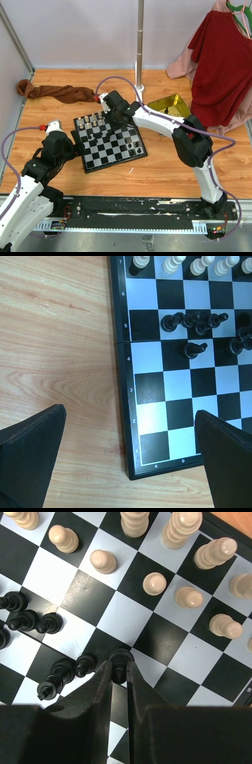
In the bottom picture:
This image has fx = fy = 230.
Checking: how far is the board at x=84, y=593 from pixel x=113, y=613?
about 26 mm
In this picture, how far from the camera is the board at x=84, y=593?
about 167 mm
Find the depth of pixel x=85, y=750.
about 62 mm
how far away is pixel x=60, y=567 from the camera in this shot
about 164 mm
